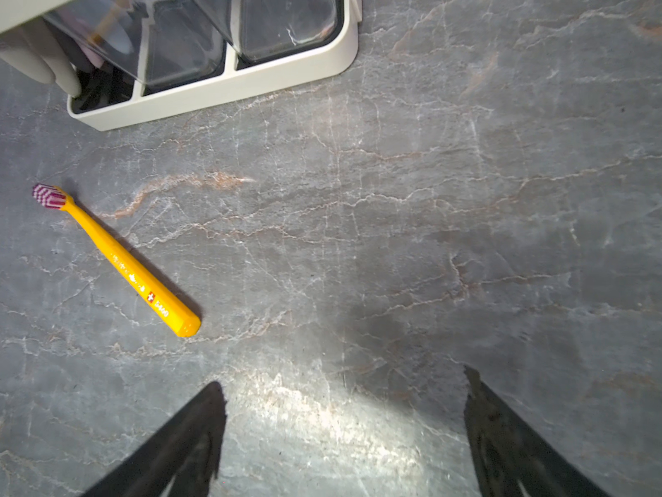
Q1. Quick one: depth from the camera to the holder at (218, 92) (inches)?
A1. 7.3 in

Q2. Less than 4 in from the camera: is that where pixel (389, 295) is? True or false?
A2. false

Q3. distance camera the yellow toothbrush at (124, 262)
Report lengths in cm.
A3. 19.7 cm

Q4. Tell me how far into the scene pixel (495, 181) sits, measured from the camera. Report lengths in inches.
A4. 5.3 in

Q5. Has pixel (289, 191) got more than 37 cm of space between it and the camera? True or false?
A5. false

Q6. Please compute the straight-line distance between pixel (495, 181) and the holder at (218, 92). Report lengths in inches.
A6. 7.0 in

